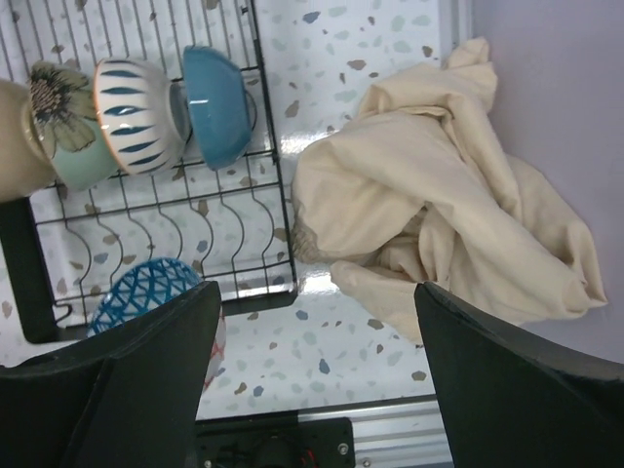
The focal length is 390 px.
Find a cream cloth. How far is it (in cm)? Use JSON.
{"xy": [443, 170], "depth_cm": 34.1}
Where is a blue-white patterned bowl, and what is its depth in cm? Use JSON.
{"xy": [143, 121], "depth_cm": 32.8}
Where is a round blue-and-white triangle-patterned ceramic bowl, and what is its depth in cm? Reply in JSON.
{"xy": [154, 282], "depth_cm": 27.1}
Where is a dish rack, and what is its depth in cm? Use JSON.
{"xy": [70, 243], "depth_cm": 44.8}
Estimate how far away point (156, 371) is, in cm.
9.2
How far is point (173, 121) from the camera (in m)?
0.352
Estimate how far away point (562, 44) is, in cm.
32.7
